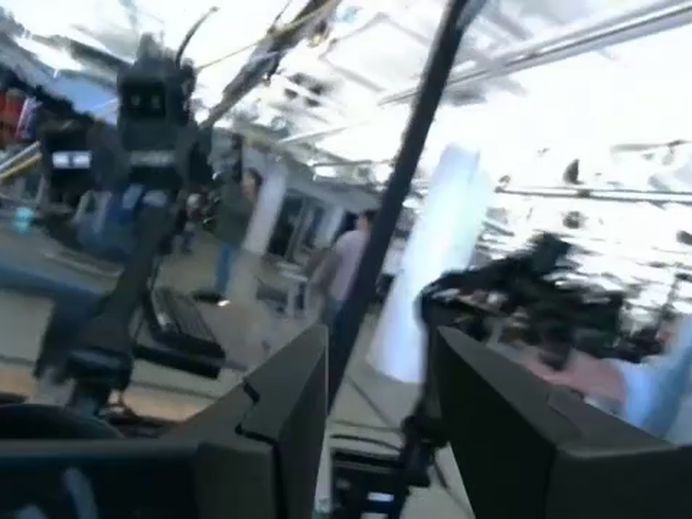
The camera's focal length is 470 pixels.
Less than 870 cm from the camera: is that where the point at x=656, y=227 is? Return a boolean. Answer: true
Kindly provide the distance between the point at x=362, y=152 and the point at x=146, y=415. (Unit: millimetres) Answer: ~3873 mm
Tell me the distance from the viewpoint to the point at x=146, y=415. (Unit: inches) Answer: ~30.4 in
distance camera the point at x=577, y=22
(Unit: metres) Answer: ~2.882 m
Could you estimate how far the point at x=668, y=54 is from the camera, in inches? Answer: ~108.2 in
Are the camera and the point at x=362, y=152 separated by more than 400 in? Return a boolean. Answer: false
